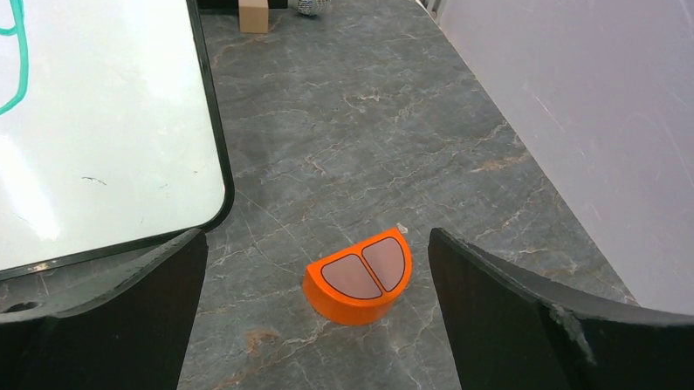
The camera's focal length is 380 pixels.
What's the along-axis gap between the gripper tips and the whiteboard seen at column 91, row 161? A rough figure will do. Looks like 2 in.
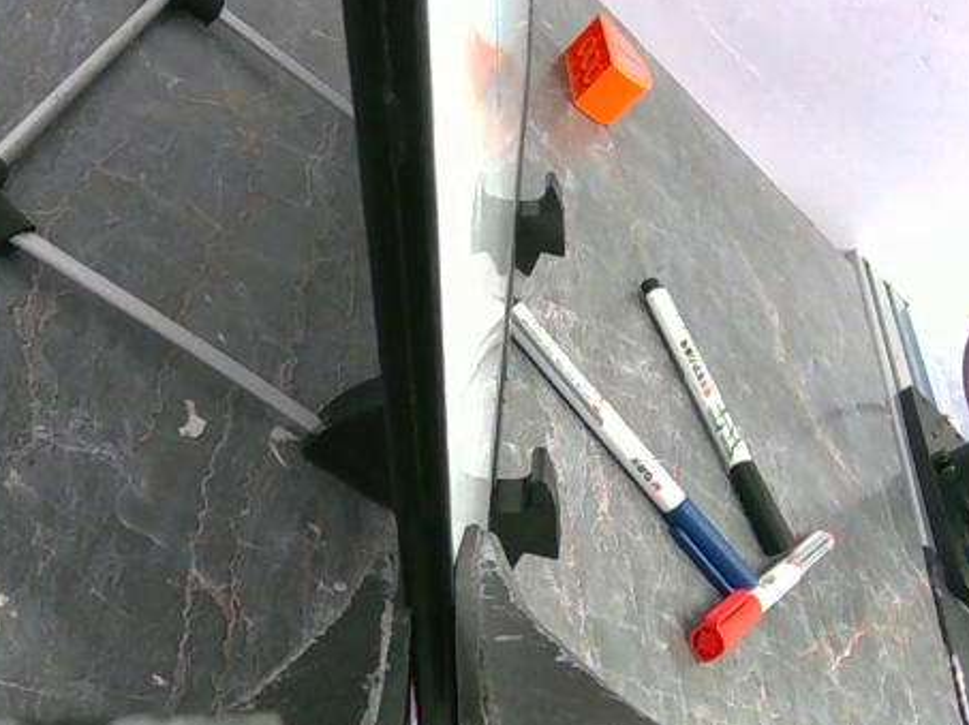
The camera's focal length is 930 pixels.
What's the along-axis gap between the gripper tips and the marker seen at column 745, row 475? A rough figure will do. Looks like 6 in.
